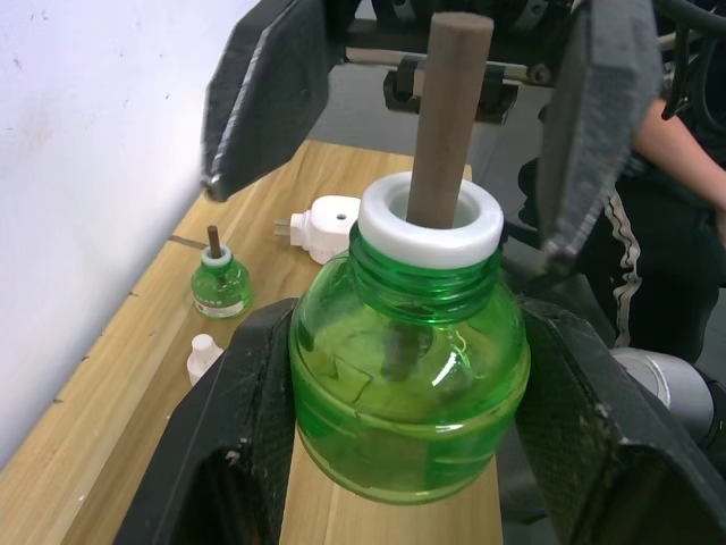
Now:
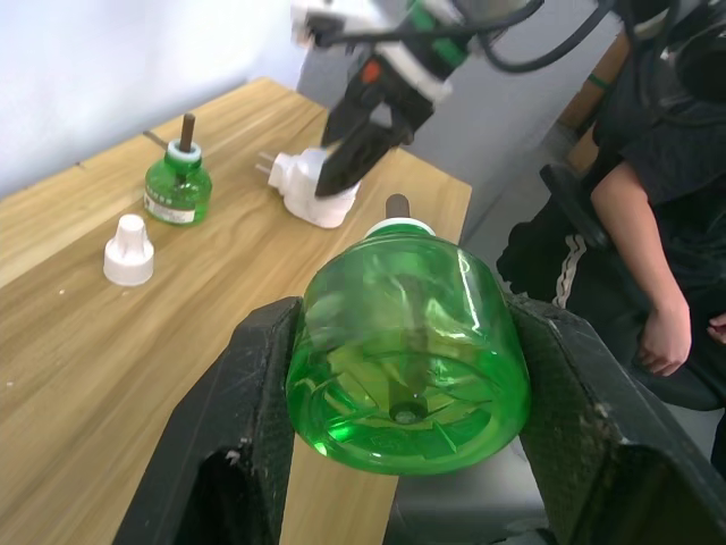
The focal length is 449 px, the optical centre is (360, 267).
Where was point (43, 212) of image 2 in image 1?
[123, 351]
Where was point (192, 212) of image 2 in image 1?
[240, 302]
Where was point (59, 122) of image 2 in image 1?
[104, 267]
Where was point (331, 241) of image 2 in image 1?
hidden
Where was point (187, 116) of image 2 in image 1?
[210, 228]
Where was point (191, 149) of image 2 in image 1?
[221, 253]
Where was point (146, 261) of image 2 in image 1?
hidden
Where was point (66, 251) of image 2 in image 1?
[155, 378]
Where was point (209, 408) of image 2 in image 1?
on the gripper
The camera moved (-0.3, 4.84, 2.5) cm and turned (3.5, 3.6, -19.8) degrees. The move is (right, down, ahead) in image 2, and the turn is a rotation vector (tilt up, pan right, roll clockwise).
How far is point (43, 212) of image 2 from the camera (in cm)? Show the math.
Match in image 1: (123, 351)
Lens distortion: small
Corrected for the turn = (123, 351) rotated by (-3.5, -3.6, 19.8) degrees = (64, 288)
Shift in y = 288 - 212 = 76 px
Pixels from centre = 288 - 267 = 21 px
Depth = (focal length · move down - pixels from centre · move ahead) / shift = (449 · 4.84 - 21 · 2.5) / 76 = (2173.16 - 52.5) / 76 = 2120.66 / 76 = 27.9 cm
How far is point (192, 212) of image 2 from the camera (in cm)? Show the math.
Match in image 1: (240, 302)
Lens distortion: small
Corrected for the turn = (240, 302) rotated by (-3.5, -3.6, 19.8) degrees = (200, 281)
Shift in y = 281 - 212 = 69 px
Pixels from centre = 281 - 267 = 14 px
Depth = (focal length · move down - pixels from centre · move ahead) / shift = (449 · 4.84 - 14 · 2.5) / 69 = (2173.16 - 35) / 69 = 2138.16 / 69 = 31.0 cm
